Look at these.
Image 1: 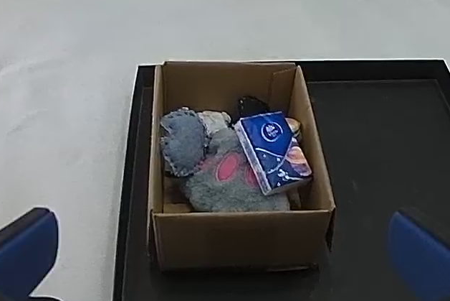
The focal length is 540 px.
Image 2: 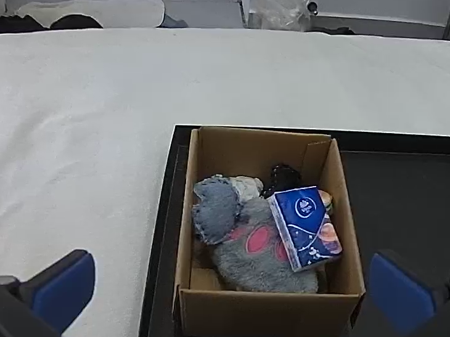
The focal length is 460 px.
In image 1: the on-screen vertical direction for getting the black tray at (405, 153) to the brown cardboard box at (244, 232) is down
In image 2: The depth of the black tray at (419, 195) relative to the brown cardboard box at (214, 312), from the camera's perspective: farther.
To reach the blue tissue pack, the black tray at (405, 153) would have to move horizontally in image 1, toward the left.
